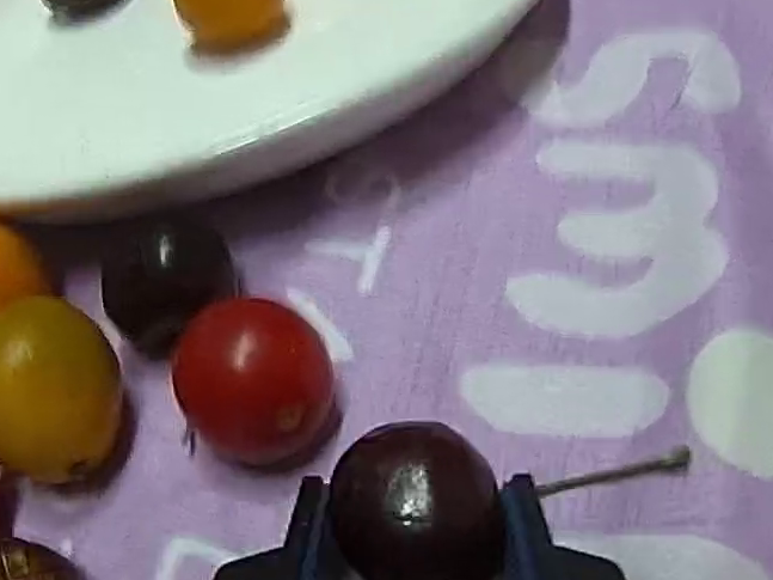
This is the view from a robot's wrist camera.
Q: Determine the physical width of the red tomato at (x=253, y=379). Give it in mm. Answer in JSON.
A: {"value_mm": 29}
Q: Hey, which is nearer the camera, the yellow fruit at (x=38, y=389) or the white plate at (x=146, y=108)? Answer in JSON.
A: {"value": "yellow fruit"}
Q: How far is the dark round cherry at (x=421, y=532) from me, looking through this camera, in mm? Answer in JSON.
A: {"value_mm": 107}
